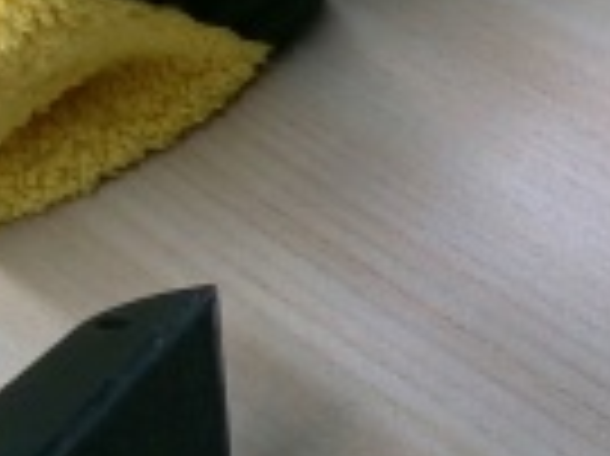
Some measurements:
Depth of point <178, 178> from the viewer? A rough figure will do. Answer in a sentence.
That's 127 mm.
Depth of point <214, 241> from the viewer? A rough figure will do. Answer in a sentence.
That's 120 mm.
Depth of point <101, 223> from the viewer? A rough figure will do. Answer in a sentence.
That's 125 mm.
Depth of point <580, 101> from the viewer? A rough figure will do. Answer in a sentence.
That's 122 mm.
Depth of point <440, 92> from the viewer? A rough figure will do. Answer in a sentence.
That's 127 mm.
